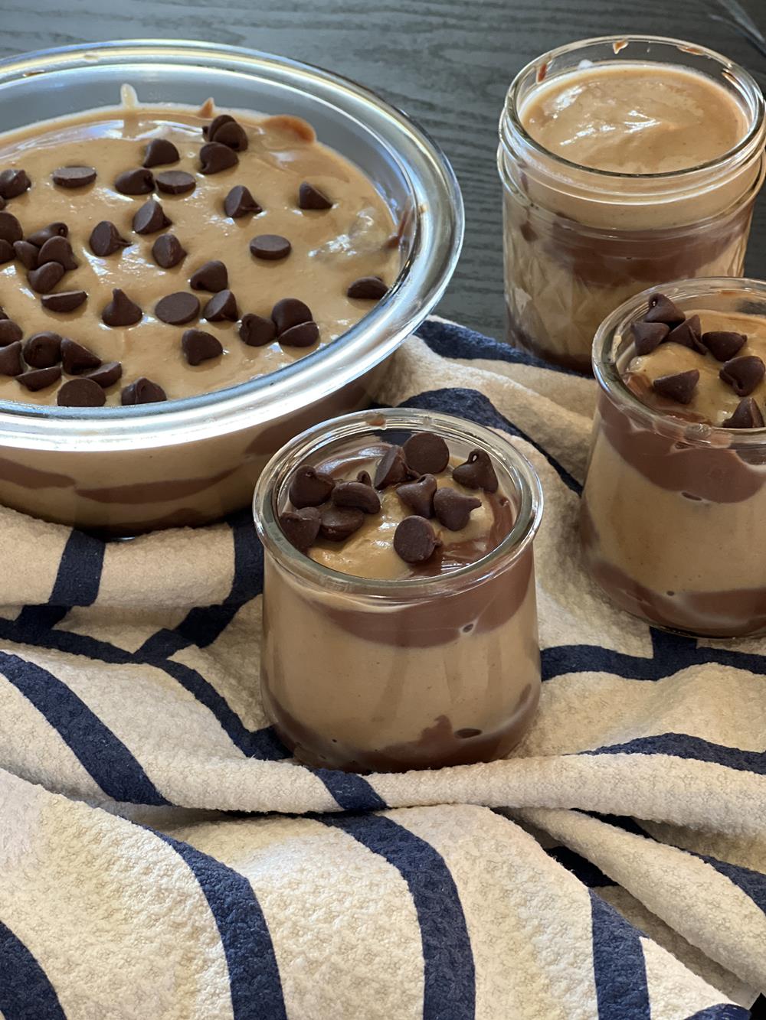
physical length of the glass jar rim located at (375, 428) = 7cm
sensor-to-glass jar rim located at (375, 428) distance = 54cm
